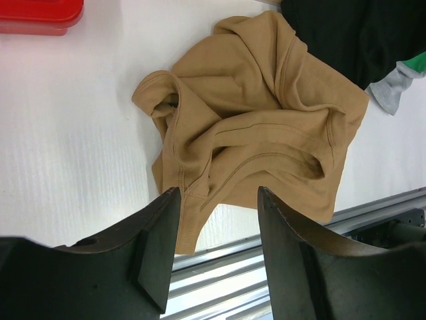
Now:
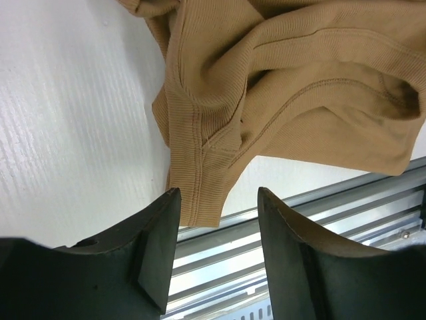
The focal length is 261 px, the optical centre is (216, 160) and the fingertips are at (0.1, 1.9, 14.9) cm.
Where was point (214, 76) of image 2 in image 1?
[192, 149]
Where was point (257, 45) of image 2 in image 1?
[217, 132]
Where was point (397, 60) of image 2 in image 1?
[305, 142]
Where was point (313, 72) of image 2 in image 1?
[254, 148]
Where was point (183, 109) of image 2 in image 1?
[173, 168]
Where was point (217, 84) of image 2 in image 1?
[194, 153]
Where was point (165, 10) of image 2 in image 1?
[166, 114]
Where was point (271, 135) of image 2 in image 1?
[230, 188]
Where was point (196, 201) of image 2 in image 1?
[178, 232]
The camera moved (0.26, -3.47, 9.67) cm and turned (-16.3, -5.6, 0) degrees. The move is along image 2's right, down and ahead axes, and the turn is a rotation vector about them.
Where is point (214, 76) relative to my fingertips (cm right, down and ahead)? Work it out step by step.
Same point in image 1: (192, 149)
Lens distortion: small
Corrected for the turn = (192, 149) rotated by (16.3, 5.6, 0) degrees = (217, 72)
Disparity in y = 72 - 76 = -4 px, too small to triangulate
Estimated depth ≈ 14.9 cm
Right of the camera = (x - centre x) × depth / focal length = (214 - 216) × 14.9 / 261 = -0.1 cm
Down from the camera = (y - centre y) × depth / focal length = (76 - 160) × 14.9 / 261 = -4.8 cm
Offset = (right, down, depth) - fingertips = (-0.1, -4.8, 14.9) - (0.1, 1.9, 14.9) = (-0.2, -6.7, 0.0) cm
If I closed now, would that point be between the fingertips? no
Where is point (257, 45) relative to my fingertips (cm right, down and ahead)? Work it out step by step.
Same point in image 1: (217, 132)
Lens distortion: small
Corrected for the turn = (217, 132) rotated by (16.3, 5.6, 0) degrees = (244, 52)
Disparity in x = 244 - 257 = -13 px
Pixels from centre = 244 - 216 = 28 px
Depth = (focal length × move right - pixels from centre × move ahead) / disparity = (261 × 0.26 - 28 × 9.67) / (-13) = (67.86 - 270.76) / (-13) = -202.9 / (-13) = 15.6 cm
Right of the camera = (x - centre x) × depth / focal length = (257 - 216) × 15.6 / 261 = 2.5 cm
Down from the camera = (y - centre y) × depth / focal length = (45 - 160) × 15.6 / 261 = -6.9 cm
Offset = (right, down, depth) - fingertips = (2.5, -6.9, 15.6) - (0.1, 1.9, 14.9) = (2.4, -8.8, 0.7) cm
If I closed now, would that point be between the fingertips? no
